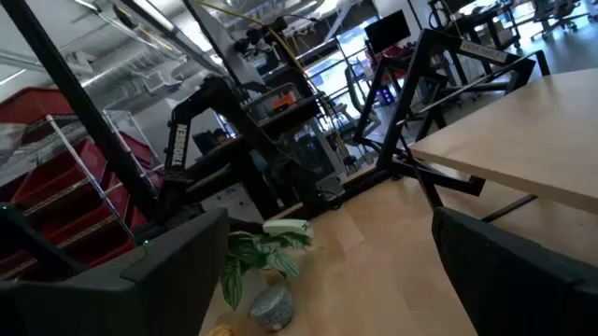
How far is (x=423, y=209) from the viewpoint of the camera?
19.36 inches

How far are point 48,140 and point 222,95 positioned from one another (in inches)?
134.63

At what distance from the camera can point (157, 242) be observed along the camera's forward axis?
77 millimetres

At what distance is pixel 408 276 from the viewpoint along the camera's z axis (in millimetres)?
356

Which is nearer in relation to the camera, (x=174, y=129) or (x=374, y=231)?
(x=374, y=231)

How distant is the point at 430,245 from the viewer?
395 mm

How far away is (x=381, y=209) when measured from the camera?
1.888ft

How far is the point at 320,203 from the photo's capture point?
0.748 metres

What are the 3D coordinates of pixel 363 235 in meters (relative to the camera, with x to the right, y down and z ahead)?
(0.105, 0.113, 0.512)

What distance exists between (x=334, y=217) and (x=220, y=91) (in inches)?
14.88

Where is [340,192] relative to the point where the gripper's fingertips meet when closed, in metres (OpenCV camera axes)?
(0.090, 0.042, 0.667)

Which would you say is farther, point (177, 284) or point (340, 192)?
point (340, 192)

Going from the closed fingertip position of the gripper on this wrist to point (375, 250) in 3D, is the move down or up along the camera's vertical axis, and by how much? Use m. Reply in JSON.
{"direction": "down", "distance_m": 0.103}

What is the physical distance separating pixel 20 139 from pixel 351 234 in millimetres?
3597

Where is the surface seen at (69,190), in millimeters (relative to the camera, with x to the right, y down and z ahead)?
(-2106, 197, 2720)

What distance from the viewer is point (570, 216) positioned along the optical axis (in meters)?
0.316

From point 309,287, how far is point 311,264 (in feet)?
0.208

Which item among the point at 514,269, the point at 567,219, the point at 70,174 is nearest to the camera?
the point at 514,269

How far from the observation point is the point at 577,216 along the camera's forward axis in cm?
31.2

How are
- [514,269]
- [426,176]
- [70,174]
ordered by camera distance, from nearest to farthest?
[514,269], [426,176], [70,174]

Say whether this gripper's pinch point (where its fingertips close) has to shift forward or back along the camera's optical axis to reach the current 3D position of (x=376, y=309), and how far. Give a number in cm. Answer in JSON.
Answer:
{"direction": "forward", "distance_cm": 22.4}

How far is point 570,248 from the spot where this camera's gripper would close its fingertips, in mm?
300

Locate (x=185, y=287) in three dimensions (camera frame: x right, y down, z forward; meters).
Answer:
(-0.030, 0.030, 0.077)

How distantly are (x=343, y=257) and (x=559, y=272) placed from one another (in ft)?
1.420

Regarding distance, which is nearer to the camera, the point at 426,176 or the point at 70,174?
the point at 426,176

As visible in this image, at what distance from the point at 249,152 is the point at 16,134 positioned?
9.936 feet

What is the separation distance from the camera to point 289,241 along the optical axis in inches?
20.22
